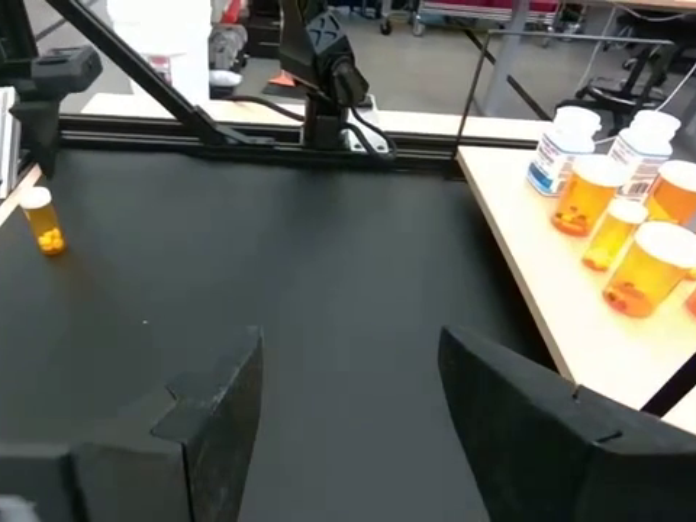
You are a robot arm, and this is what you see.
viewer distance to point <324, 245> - 0.484 meters.
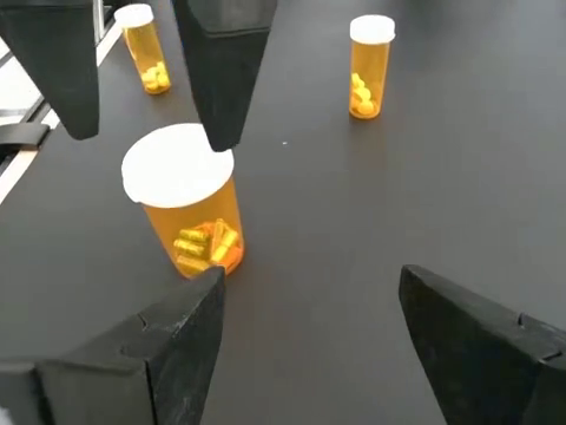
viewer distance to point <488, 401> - 0.069 meters.
